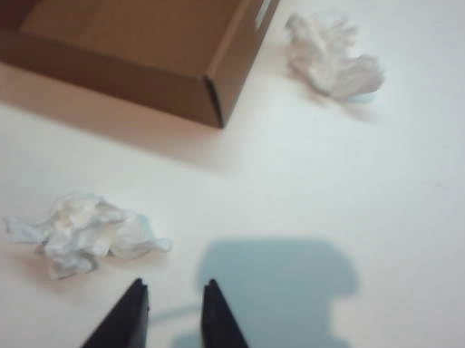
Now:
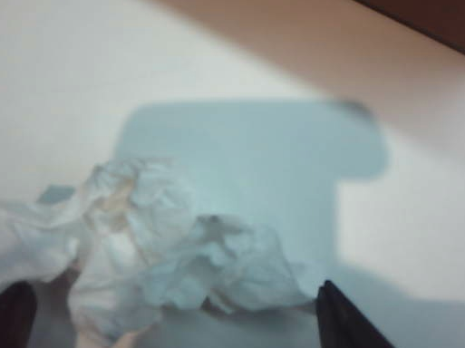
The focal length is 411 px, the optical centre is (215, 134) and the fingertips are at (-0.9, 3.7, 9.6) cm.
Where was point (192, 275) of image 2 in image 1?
[101, 239]
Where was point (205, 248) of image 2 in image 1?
[99, 217]
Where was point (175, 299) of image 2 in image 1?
[93, 249]
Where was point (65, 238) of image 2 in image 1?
[43, 231]
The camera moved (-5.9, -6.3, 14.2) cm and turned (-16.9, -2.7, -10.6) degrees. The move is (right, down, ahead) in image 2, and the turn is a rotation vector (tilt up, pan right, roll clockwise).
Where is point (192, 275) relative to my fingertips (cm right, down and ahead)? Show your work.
Same point in image 1: (101, 239)
Lens distortion: small
Corrected for the turn = (101, 239) rotated by (16.9, 2.7, 10.6) degrees = (118, 96)
Shift in y = 96 − 275 = -179 px
Pixels from centre = 96 − 134 = -38 px
Depth = (focal length × move down − pixels from centre × move ahead) ÷ shift = (411 × (-6.3) − (-38) × 14.2) ÷ (-179) = (-2589.3 − (-539.6)) ÷ (-179) = -2049.7 ÷ (-179) = 11.5 cm
Right of the camera = (x − centre x) × depth ÷ focal length = (192 − 215) × 11.5 ÷ 411 = -0.6 cm
Down from the camera = (y − centre y) × depth ÷ focal length = (275 − 134) × 11.5 ÷ 411 = 3.9 cm
Offset = (right, down, depth) − fingertips = (-0.6, 3.9, 11.5) − (-0.9, 3.7, 9.6) = (0.3, 0.2, 1.9) cm
Between the fingers? no
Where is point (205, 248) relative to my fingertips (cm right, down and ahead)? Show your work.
Same point in image 1: (99, 217)
Lens distortion: small
Corrected for the turn = (99, 217) rotated by (16.9, 2.7, 10.6) degrees = (119, 74)
Shift in y = 74 − 248 = -174 px
Pixels from centre = 74 − 134 = -60 px
Depth = (focal length × move down − pixels from centre × move ahead) ÷ shift = (411 × (-6.3) − (-60) × 14.2) ÷ (-174) = (-2589.3 − (-852)) ÷ (-174) = -1737.3 ÷ (-174) = 10.0 cm
Right of the camera = (x − centre x) × depth ÷ focal length = (205 − 215) × 10.0 ÷ 411 = -0.2 cm
Down from the camera = (y − centre y) × depth ÷ focal length = (248 − 134) × 10.0 ÷ 411 = 2.8 cm
Offset = (right, down, depth) − fingertips = (-0.2, 2.8, 10.0) − (-0.9, 3.7, 9.6) = (0.7, -0.9, 0.4) cm
Between the fingers? maybe
